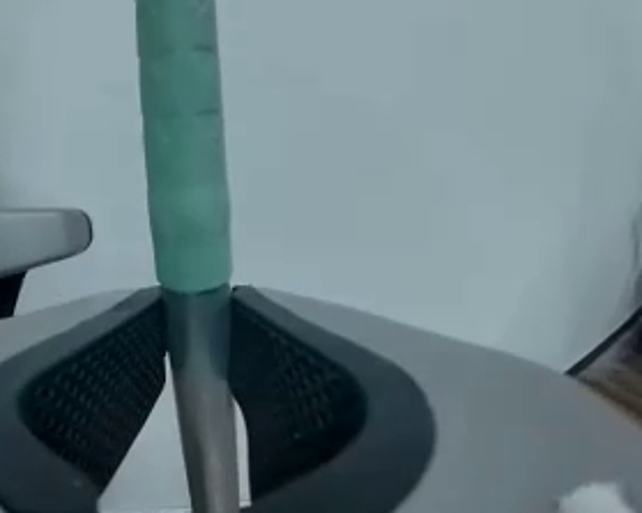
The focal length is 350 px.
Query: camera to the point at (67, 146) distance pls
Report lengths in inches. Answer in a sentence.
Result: The estimated depth of the point at (67, 146) from the camera is 18.9 in.
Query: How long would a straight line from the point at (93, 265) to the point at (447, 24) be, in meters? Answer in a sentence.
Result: The distance separating the point at (93, 265) and the point at (447, 24) is roughly 0.902 m.
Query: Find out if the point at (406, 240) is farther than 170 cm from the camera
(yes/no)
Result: No
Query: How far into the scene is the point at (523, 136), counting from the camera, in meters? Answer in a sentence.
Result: The camera sees the point at (523, 136) at a depth of 0.850 m.
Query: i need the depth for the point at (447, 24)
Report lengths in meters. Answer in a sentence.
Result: The estimated depth of the point at (447, 24) from the camera is 0.672 m.
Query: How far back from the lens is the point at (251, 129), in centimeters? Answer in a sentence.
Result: From where the picture was taken, the point at (251, 129) is about 59.8 cm away.
